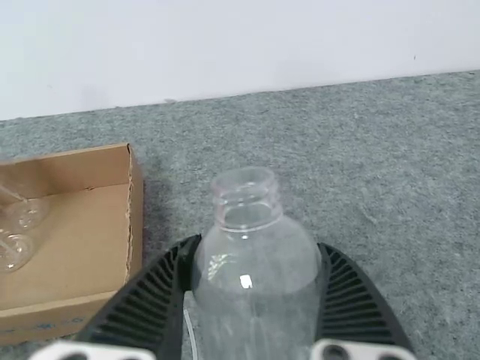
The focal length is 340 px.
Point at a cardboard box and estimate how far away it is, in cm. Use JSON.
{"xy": [87, 255], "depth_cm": 31.2}
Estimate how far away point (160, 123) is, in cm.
43.9
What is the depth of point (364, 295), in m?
0.093
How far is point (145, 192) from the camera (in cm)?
36.1
